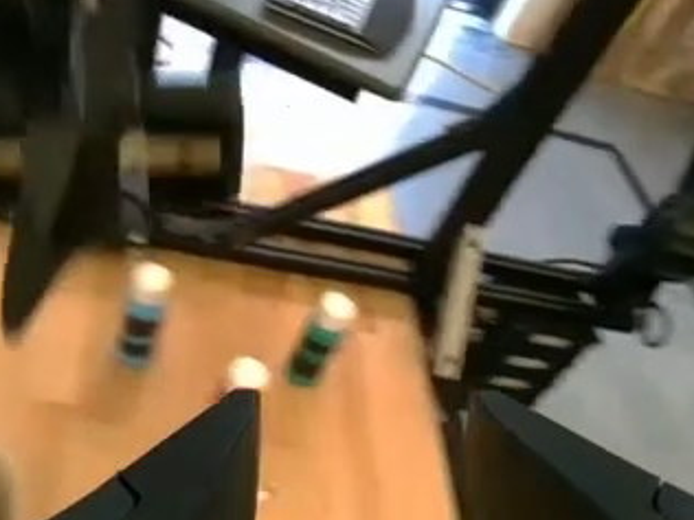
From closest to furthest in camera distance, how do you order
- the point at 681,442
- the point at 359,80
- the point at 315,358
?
the point at 315,358, the point at 359,80, the point at 681,442

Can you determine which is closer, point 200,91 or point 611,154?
point 200,91

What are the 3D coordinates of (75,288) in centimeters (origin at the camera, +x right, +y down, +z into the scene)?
(-24.6, 2.6, 62.7)

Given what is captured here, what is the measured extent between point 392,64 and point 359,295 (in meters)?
0.385

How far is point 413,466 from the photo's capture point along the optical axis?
62.8cm

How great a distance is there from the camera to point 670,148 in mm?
3380

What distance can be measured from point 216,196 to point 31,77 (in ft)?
0.281

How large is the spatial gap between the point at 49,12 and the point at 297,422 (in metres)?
0.439

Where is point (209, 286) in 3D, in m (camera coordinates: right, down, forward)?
(-0.135, 0.026, 0.688)

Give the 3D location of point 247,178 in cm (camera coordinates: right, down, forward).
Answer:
(-11.4, -9.1, 79.9)

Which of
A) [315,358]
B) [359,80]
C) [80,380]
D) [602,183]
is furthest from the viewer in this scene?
[602,183]

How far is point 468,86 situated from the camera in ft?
10.528

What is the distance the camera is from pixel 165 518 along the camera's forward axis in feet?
0.207

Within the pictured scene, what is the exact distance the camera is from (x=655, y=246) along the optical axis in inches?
30.61

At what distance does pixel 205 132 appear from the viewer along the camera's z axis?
0.916ft

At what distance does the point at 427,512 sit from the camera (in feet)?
1.971

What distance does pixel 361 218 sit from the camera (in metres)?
0.838

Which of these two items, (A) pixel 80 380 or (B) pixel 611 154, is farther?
(B) pixel 611 154

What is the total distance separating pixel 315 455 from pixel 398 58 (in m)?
0.613

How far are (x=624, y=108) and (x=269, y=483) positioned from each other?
3395 mm

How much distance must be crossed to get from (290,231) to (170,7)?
0.397 meters

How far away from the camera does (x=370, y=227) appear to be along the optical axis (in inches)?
32.63

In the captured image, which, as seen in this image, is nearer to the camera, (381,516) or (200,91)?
(200,91)
